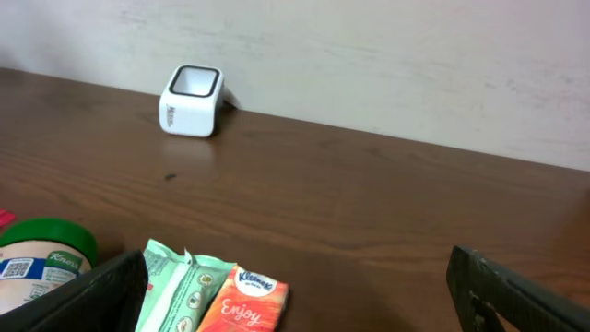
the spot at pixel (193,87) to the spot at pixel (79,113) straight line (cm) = 20.7
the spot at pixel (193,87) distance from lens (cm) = 50.4
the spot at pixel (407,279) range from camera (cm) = 30.4
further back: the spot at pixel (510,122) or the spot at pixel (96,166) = spot at pixel (510,122)
